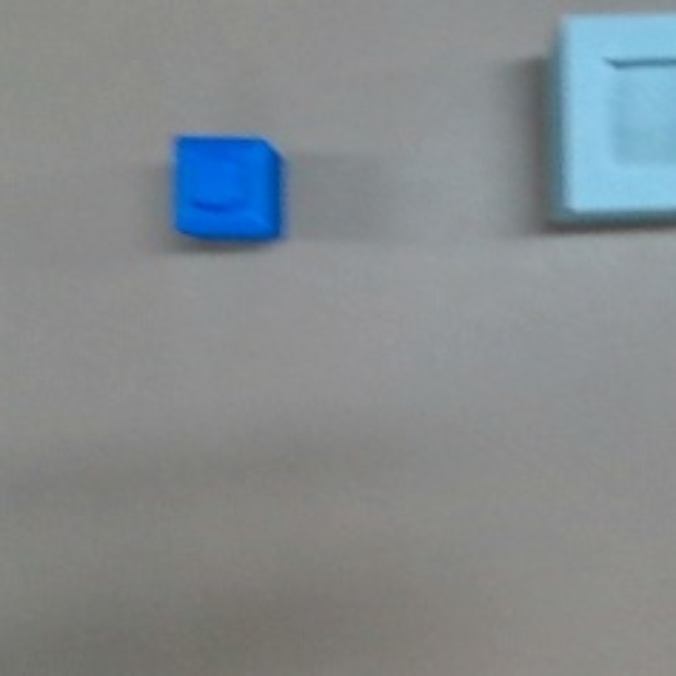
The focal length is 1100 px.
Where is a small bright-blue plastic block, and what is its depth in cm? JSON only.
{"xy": [226, 178], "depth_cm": 51.5}
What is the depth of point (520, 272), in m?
0.605
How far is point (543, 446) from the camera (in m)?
0.618
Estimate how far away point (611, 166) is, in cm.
52.5
